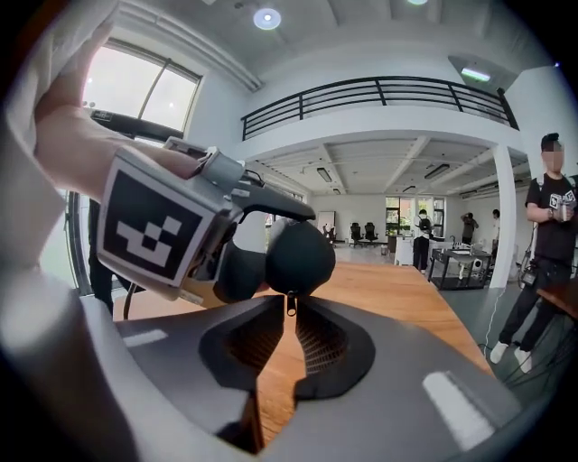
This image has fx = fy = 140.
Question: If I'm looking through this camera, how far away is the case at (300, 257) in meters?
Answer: 0.12 m.

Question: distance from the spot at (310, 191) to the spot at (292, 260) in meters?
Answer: 5.52 m.

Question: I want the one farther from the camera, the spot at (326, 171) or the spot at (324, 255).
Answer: The spot at (326, 171).

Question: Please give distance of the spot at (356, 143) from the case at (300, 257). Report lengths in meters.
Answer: 2.96 m.

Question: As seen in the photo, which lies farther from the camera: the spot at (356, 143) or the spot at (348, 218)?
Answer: The spot at (348, 218).

